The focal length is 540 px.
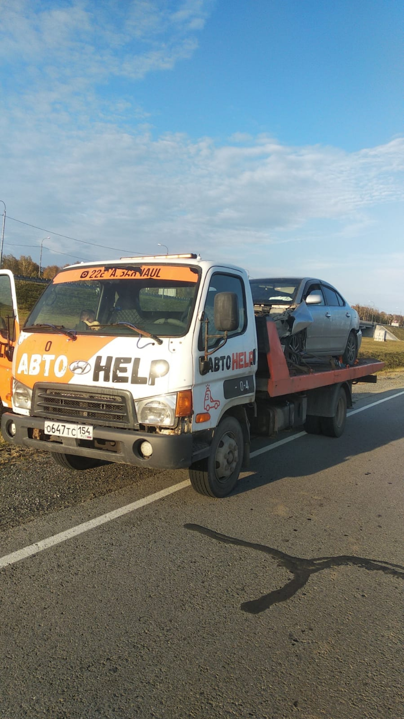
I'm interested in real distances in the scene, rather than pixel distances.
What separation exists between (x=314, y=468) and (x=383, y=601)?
307cm

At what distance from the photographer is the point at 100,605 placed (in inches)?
126

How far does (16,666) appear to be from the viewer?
2625 millimetres

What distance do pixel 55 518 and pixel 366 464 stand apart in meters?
4.13

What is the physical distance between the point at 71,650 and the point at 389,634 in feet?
5.77

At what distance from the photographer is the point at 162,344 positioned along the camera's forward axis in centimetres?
443

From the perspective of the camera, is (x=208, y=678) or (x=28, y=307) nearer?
(x=208, y=678)

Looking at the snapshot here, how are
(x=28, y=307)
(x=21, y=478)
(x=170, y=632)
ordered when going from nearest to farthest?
(x=170, y=632), (x=21, y=478), (x=28, y=307)

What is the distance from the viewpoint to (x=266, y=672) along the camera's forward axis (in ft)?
8.76

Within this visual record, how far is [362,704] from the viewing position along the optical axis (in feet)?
8.18

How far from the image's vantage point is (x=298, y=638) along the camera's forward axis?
9.73 feet

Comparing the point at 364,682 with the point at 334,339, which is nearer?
the point at 364,682

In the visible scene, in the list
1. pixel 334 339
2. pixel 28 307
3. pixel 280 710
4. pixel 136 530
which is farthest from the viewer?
pixel 28 307

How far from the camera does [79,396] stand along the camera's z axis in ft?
14.9

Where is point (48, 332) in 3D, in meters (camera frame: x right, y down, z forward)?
(-1.43, -0.25, 4.99)

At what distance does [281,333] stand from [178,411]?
311 centimetres

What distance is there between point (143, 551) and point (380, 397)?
35.8ft

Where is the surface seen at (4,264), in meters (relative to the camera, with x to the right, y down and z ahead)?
(-21.25, -10.25, 58.06)

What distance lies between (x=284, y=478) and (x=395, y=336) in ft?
209

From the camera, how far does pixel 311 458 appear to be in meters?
7.00

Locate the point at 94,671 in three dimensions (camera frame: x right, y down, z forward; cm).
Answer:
(-52, 152, 262)

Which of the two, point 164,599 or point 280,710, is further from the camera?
point 164,599

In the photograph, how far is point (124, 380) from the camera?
437 centimetres
